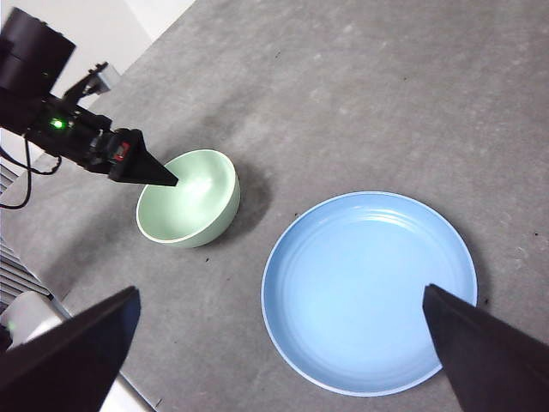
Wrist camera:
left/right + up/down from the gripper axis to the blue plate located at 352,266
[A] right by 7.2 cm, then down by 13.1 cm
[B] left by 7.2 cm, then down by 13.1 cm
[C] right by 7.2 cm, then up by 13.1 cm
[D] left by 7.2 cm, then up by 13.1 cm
A
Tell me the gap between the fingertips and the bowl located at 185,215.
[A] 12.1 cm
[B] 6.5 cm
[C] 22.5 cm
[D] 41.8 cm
D
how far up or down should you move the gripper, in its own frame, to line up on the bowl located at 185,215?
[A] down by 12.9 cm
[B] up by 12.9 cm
A
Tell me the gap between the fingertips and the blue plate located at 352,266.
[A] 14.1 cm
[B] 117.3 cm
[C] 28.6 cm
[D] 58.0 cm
C
